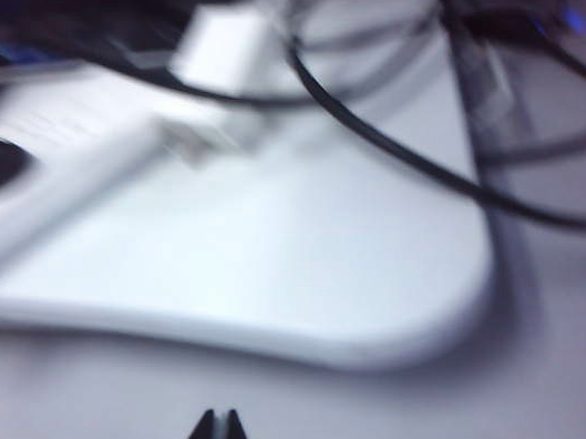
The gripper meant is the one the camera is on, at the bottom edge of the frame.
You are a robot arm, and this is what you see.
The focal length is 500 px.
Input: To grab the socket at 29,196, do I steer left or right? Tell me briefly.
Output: Left!
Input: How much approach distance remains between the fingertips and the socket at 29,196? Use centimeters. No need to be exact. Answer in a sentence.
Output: It's 14 cm.
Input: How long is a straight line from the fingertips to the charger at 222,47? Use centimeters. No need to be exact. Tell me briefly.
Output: About 21 cm from the charger at 222,47.
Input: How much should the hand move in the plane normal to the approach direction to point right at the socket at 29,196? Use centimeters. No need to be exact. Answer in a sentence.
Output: It's 10 cm to the left and 3 cm down.
